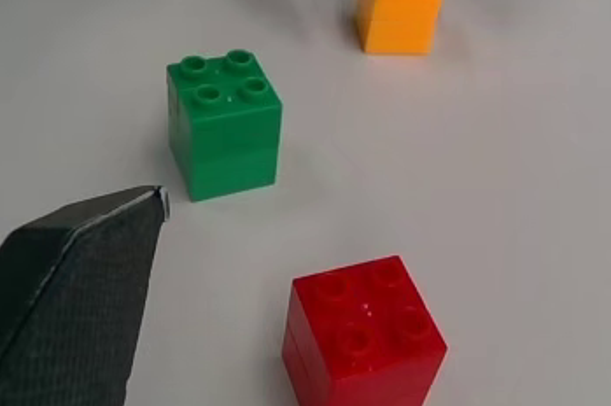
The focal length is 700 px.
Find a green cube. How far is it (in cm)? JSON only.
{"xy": [224, 107], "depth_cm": 22.4}
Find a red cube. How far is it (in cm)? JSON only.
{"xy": [365, 349], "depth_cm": 16.6}
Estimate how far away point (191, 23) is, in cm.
31.3
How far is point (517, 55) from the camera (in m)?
0.34
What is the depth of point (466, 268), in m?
0.24
